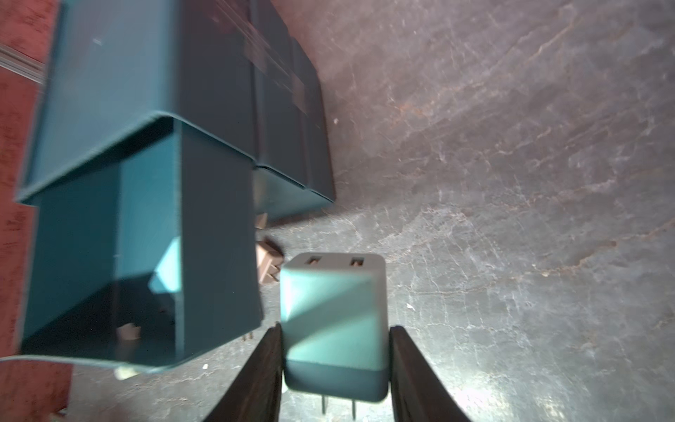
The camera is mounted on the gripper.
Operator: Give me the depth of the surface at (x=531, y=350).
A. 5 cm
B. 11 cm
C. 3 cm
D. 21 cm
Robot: D
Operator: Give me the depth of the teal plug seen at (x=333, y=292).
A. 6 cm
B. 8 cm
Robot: B
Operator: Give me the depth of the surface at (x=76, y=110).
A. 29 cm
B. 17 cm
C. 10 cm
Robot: B
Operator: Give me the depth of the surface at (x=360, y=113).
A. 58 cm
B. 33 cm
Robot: B
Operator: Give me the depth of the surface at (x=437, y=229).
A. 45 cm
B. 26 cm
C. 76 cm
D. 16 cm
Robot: B
